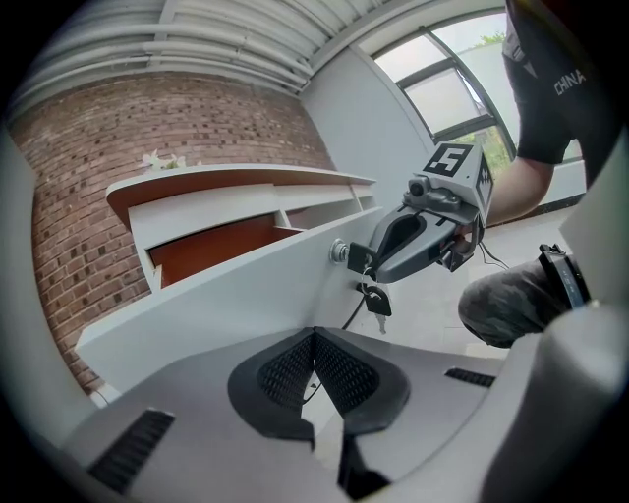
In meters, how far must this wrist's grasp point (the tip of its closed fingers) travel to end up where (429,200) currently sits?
0.177

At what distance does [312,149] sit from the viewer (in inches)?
62.01

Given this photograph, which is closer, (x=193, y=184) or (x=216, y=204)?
(x=193, y=184)

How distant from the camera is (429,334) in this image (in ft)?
1.574

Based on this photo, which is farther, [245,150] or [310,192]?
[245,150]

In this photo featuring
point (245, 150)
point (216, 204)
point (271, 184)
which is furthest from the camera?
point (245, 150)

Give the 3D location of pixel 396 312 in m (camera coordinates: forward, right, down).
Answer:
(0.719, 0.449, 0.334)

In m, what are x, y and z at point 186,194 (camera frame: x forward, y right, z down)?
(0.226, -0.249, -0.113)

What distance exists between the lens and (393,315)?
27.69 inches

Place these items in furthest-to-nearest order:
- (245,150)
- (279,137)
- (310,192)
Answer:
1. (279,137)
2. (245,150)
3. (310,192)

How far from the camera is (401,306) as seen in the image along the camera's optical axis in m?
0.753

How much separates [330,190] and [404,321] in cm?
71.8

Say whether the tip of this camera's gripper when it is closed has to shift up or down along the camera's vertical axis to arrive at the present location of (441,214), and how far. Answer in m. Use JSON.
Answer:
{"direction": "up", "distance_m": 0.095}

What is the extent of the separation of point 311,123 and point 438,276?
2.355 metres

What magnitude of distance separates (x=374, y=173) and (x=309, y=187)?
151.1 cm

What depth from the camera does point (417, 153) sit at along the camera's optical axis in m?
1.244

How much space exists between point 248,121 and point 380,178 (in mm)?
1538

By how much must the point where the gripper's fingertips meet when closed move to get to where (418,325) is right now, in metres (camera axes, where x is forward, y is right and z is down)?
(0.448, 0.466, 0.284)

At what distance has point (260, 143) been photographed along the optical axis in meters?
1.091

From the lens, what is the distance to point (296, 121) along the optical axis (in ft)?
4.921

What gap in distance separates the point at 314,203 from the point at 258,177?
0.814 ft

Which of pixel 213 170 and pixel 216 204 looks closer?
pixel 213 170

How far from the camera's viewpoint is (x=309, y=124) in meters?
1.674

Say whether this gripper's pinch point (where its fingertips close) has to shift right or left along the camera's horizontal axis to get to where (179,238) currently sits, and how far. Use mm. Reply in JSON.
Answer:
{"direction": "left", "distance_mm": 263}

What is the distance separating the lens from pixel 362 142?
1541 millimetres

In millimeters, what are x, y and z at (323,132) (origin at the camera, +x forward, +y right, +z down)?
(1756, 134, -1687)

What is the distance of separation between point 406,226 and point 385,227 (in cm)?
2.9
